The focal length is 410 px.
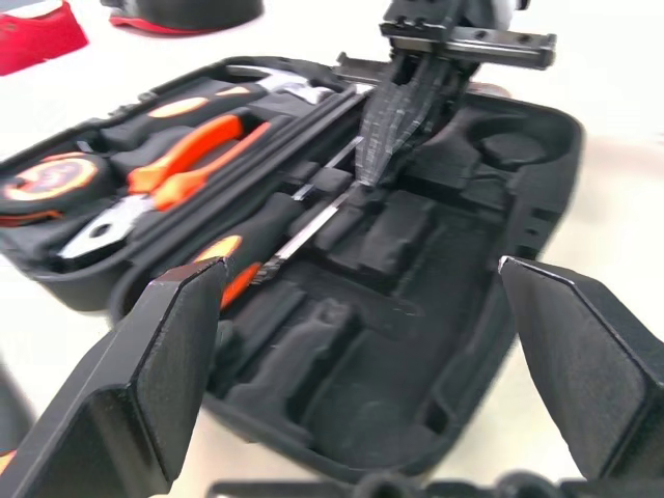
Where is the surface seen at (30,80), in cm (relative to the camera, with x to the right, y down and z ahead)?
(-32.6, -18.7, 44.5)

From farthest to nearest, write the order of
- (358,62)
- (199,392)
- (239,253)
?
(358,62) → (239,253) → (199,392)

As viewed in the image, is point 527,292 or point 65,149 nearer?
point 527,292

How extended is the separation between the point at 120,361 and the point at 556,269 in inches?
3.29

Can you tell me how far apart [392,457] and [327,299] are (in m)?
0.068

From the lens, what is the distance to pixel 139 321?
6.9cm

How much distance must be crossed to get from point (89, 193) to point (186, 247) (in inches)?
3.19

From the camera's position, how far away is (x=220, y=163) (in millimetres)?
228

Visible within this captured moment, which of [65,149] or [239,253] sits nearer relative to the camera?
[239,253]

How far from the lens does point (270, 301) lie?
0.170m

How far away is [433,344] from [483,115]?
0.552 feet

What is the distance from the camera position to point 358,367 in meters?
0.154

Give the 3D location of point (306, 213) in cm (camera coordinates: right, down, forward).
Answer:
(-1.2, -1.9, 20.7)

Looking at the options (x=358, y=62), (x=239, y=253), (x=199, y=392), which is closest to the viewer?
(x=199, y=392)

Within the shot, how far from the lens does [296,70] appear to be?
32.7cm

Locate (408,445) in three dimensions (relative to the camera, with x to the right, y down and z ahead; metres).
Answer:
(0.025, 0.063, 0.132)

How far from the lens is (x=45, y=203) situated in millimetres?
215

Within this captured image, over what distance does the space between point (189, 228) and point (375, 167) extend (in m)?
0.093

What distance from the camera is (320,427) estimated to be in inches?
5.38

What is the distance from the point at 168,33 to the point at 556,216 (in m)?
0.547

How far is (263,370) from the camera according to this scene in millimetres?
139

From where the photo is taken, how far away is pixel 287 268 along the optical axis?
0.189 meters
